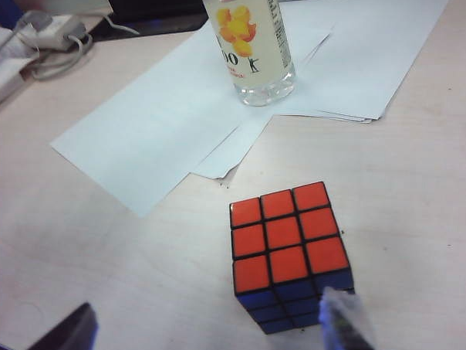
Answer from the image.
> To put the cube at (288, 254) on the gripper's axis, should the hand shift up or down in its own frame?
Move the gripper down.
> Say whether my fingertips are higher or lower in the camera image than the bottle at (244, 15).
In the camera image, the fingertips appear lower than the bottle at (244, 15).
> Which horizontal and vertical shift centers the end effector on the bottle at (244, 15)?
Shift 1 cm right and 4 cm up.
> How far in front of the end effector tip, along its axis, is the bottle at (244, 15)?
About 25 cm.
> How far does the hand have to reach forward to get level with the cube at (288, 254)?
Approx. 6 cm.
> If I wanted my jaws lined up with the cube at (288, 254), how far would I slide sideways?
Close to 3 cm right.
